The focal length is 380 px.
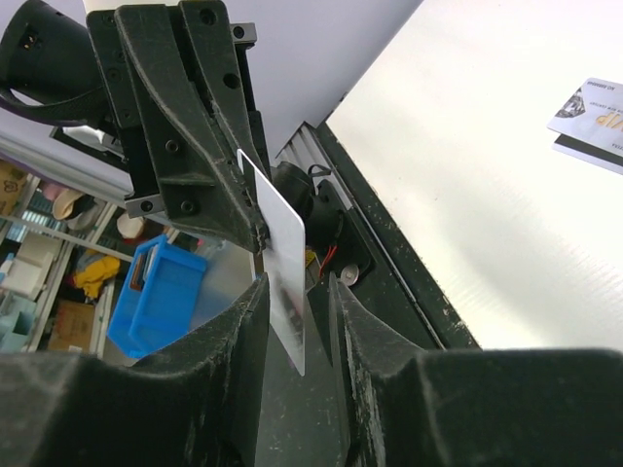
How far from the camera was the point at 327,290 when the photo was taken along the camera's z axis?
1.629 feet

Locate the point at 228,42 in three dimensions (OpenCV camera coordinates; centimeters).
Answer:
(-3.9, -8.8, 17.3)

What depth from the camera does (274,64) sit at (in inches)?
25.90

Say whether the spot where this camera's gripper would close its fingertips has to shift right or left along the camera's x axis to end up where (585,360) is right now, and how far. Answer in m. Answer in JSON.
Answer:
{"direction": "right", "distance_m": 0.030}

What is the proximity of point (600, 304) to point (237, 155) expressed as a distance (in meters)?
0.276

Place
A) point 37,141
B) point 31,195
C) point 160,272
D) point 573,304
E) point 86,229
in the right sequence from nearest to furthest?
point 573,304 → point 37,141 → point 160,272 → point 31,195 → point 86,229

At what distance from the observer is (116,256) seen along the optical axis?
7.518 ft

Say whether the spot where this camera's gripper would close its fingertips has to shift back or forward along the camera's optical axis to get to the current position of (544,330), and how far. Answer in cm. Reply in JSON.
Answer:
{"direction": "forward", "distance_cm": 14.2}

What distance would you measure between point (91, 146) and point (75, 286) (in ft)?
7.011

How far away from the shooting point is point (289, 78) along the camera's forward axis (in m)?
0.679

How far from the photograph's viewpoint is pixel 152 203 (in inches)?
7.74

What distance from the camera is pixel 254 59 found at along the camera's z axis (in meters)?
0.646

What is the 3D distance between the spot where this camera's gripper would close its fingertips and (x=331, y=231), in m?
0.359

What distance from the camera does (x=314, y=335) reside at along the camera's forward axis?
0.484 metres

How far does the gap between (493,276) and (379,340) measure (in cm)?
29.2

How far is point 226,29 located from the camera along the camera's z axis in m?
0.173

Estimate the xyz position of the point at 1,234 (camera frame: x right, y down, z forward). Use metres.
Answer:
(-1.757, -0.003, 2.120)

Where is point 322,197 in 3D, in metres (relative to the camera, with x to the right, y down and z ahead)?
(0.013, -0.056, 0.577)

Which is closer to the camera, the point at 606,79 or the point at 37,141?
the point at 606,79

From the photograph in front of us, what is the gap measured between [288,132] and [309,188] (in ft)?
1.094

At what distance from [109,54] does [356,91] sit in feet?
1.694

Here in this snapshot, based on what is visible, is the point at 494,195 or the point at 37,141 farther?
the point at 37,141

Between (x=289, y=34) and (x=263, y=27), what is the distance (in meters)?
0.045

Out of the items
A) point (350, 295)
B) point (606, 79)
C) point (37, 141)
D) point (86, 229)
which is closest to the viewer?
point (350, 295)

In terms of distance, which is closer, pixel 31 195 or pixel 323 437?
pixel 323 437

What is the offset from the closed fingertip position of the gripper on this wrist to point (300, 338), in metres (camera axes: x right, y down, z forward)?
(0.001, 0.020, -0.002)

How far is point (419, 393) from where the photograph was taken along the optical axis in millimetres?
34
